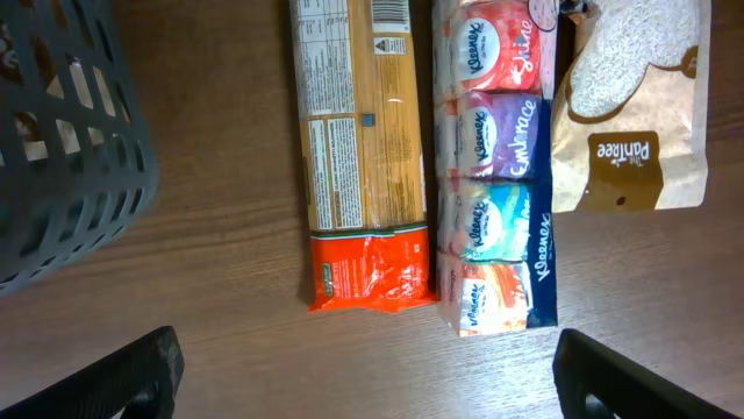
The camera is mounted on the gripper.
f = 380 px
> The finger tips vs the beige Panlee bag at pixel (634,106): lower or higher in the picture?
In the picture, the finger tips appear lower than the beige Panlee bag at pixel (634,106).
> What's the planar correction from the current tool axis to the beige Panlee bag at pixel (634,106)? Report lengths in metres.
Go 0.207 metres right and 0.022 metres up.
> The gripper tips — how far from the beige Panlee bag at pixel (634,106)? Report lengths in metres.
It's 0.310 metres.
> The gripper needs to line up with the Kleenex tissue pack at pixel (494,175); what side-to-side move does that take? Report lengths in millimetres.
It comes to 79 millimetres right.
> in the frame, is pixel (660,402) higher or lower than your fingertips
In the frame, pixel (660,402) appears lower than the fingertips.
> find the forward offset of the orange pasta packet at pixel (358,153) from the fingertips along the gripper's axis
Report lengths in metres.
It's 0.179 metres.
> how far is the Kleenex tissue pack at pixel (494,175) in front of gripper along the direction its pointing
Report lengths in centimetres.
15.5 centimetres more.
